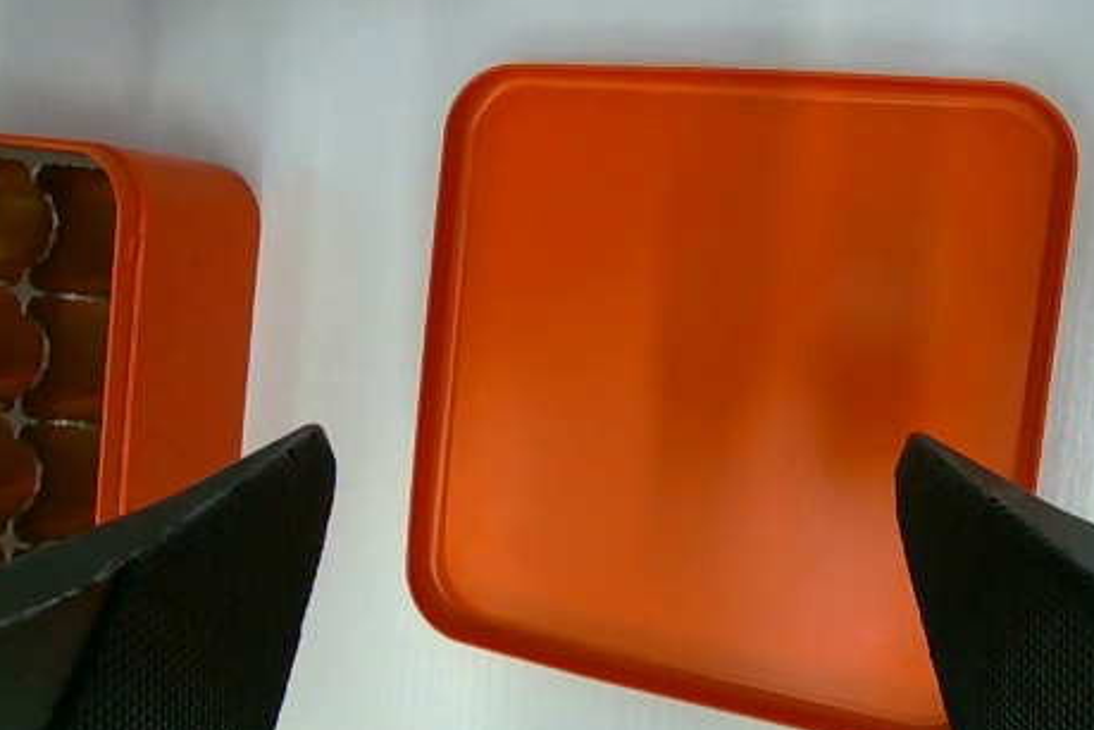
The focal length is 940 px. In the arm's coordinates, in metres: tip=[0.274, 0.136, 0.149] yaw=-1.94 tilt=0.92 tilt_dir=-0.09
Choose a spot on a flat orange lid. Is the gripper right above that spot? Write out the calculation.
Flat orange lid: pixel (747, 392)
Going straight down, the gripper lands at: (773, 403)
Gap right in the picture ≈ -0.008 m
Gap up in the picture ≈ 0.003 m
Picture right, in the arm's axes = (cos(yaw), sin(yaw)) = (cos(-1.94), sin(-1.94)) = (-0.361, -0.933)
Picture up, in the arm's axes = (-sin(yaw), cos(yaw)) = (0.933, -0.361)
Move = gap right * picture right + gap up * picture up = -0.008 * (-0.361, -0.933) + 0.003 * (0.933, -0.361) = (0.006, 0.006) m
New position = tip + move = (0.274, 0.136) + (0.006, 0.006) = (0.280, 0.142) m
Distance to move = sqrt(0.006^2 + 0.006^2) = 0.008 m
Lined up (within 0.02 m)? 0.008 < 0.02, so yes
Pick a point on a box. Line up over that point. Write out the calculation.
Box: pixel (184, 318)
Going straight down, the gripper lands at: (773, 403)
Gap right in the picture ≈ -0.186 m
Gap up in the picture ≈ 0.024 m
Picture right, in the arm's axes = (cos(yaw), sin(yaw)) = (cos(-1.94), sin(-1.94)) = (-0.361, -0.933)
Picture up, in the arm's axes = (-sin(yaw), cos(yaw)) = (0.933, -0.361)
Move = gap right * picture right + gap up * picture up = -0.186 * (-0.361, -0.933) + 0.024 * (0.933, -0.361) = (0.090, 0.165) m
New position = tip + move = (0.274, 0.136) + (0.090, 0.165) = (0.364, 0.301) m
Distance to move = sqrt(0.090^2 + 0.165^2) = 0.188 m
Lined up to begin with (within 0.02 m)? 0.188 >= 0.02, so no
